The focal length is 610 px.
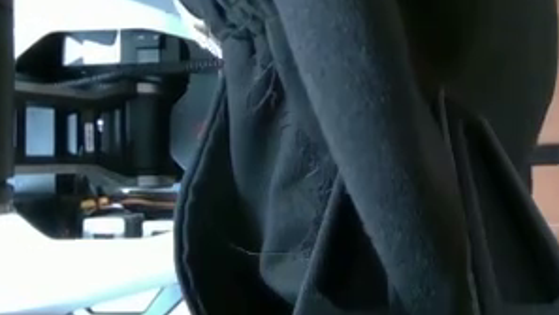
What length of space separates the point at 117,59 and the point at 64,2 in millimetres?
128

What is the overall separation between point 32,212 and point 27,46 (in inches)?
10.94

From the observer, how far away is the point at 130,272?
1070 millimetres

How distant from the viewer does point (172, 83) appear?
106.5 centimetres

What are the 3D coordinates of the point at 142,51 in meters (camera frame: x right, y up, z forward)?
(-0.232, 0.181, 1.083)

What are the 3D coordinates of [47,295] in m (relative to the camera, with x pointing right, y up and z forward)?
(-0.383, -0.229, 1.089)

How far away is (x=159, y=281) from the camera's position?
1.063 metres

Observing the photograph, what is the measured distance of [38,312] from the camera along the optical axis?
1.099m

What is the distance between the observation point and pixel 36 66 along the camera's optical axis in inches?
43.78

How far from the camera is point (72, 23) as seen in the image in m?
1.089

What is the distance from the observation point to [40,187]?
107.1cm

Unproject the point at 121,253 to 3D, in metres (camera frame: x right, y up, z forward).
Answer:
(-0.260, -0.160, 1.071)

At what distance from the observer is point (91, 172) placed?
103.7 cm

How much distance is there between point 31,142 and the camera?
997 mm

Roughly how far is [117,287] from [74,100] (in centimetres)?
31.7
